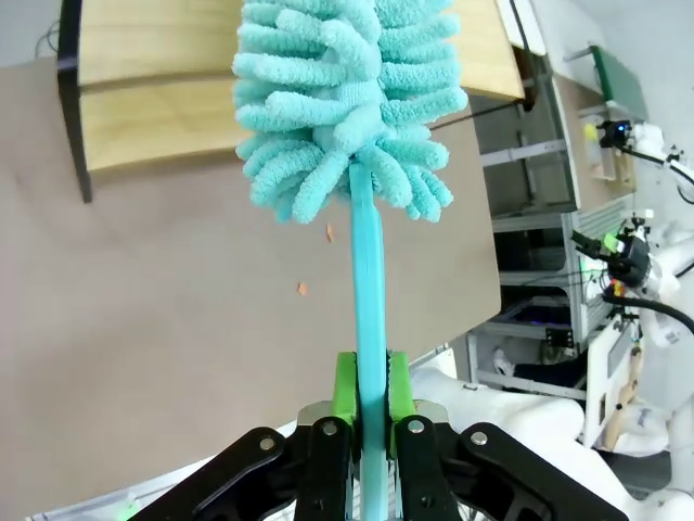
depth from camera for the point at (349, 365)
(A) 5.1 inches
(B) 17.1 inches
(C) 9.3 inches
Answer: (A)
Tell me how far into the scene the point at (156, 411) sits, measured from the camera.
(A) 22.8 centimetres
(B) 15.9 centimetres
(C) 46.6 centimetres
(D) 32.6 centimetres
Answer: (C)
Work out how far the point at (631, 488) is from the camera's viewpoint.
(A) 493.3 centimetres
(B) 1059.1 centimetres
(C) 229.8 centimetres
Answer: (C)
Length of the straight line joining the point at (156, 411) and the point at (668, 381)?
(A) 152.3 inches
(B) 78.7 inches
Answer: (A)
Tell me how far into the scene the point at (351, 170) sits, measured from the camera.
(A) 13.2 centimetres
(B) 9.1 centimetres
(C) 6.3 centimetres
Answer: (A)
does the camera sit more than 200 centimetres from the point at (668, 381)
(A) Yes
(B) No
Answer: (A)
